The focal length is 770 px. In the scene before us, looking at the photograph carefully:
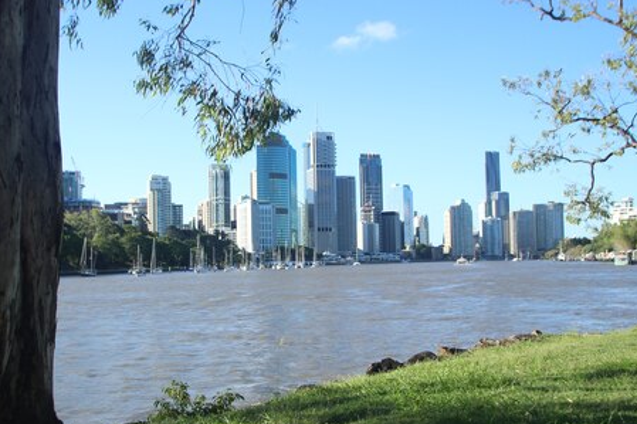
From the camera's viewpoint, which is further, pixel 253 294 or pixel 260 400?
pixel 253 294

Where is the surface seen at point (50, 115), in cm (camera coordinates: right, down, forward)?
(-249, -89, 704)

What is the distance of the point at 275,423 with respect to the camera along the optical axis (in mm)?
8391

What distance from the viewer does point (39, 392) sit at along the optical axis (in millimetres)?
6781

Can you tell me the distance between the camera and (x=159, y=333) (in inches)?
1165

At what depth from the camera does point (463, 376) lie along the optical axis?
451 inches

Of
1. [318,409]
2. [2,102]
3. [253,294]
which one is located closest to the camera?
[2,102]

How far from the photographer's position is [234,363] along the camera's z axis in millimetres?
20418

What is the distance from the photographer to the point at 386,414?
837 cm

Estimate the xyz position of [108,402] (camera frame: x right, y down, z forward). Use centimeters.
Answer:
(-421, 382, 1525)

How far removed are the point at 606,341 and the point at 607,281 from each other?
58.4 meters

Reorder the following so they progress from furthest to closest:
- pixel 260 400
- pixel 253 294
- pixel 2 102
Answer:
pixel 253 294 > pixel 260 400 > pixel 2 102

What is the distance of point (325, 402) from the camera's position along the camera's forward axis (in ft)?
32.6

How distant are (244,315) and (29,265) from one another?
1267 inches

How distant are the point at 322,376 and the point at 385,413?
954 cm

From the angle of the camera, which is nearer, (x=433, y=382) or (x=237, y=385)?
(x=433, y=382)

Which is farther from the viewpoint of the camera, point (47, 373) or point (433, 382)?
point (433, 382)

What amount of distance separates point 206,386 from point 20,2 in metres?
11.6

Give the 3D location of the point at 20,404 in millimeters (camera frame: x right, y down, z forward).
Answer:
(-2612, 1692, 6636)

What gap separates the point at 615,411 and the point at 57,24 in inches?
259

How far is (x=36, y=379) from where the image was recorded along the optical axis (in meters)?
6.75

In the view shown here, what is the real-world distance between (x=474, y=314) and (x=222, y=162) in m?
26.6

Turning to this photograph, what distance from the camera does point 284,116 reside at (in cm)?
1041
